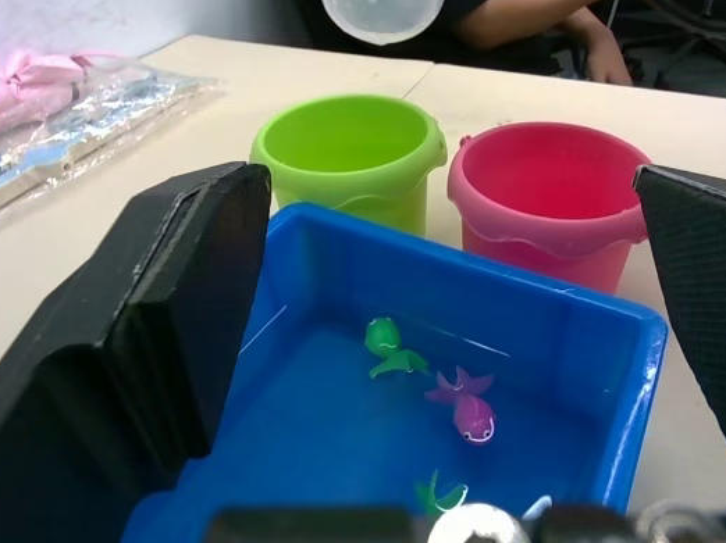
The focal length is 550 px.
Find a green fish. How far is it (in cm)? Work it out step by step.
Location: (383, 335)
Edges: (393, 321), (398, 369)
Apparent size = sqrt((398 - 393)^2 + (369 - 321)^2) = 48 px
True size: about 2.4 cm
Distance = focal length * true size / apparent size = 550 * 2.4 / 48 = 27.5 cm
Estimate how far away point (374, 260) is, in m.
0.27
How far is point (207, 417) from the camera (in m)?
0.07
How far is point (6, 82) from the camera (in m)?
0.55
